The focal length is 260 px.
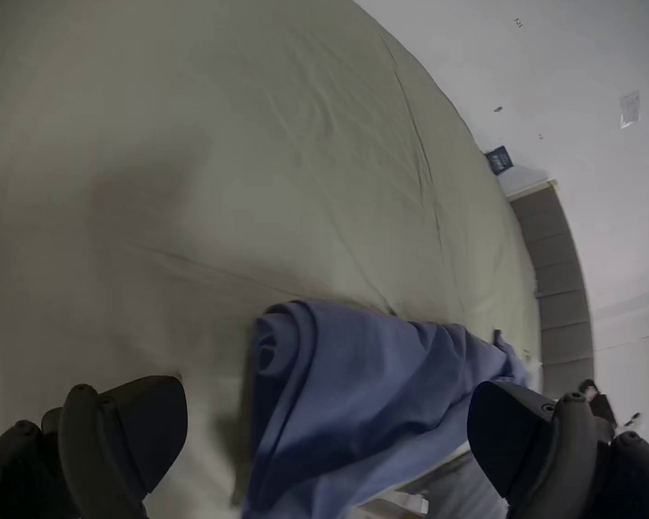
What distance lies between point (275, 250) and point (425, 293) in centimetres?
17.6

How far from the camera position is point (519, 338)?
0.610 meters

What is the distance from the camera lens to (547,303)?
0.895 metres

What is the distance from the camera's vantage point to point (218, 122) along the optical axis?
142 mm

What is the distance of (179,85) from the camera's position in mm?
127

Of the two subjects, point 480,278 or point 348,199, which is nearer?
point 348,199

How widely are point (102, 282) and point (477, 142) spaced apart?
1.455 m

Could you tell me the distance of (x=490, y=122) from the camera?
0.963 meters

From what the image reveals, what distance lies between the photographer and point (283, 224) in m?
0.157

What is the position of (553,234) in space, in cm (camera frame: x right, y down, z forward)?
(117.1, -13.2, 98.7)

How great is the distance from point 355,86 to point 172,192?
0.882 feet

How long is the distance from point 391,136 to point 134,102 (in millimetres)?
280

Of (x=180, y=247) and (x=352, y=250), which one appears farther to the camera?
(x=352, y=250)

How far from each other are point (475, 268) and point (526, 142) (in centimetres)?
115.2

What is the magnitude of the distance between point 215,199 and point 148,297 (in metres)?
0.062

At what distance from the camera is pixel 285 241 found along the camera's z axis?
0.155m

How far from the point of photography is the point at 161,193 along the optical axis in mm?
111

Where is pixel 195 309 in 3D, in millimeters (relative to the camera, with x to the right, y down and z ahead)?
(-59, 23, 109)

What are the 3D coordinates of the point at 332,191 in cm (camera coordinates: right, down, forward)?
(0.6, -5.2, 19.6)

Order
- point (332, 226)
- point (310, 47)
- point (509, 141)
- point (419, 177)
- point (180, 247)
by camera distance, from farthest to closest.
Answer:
1. point (509, 141)
2. point (419, 177)
3. point (310, 47)
4. point (332, 226)
5. point (180, 247)

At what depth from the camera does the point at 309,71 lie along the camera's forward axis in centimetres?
22.2

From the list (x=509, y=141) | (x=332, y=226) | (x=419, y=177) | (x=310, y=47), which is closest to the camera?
(x=332, y=226)

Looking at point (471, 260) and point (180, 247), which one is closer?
point (180, 247)
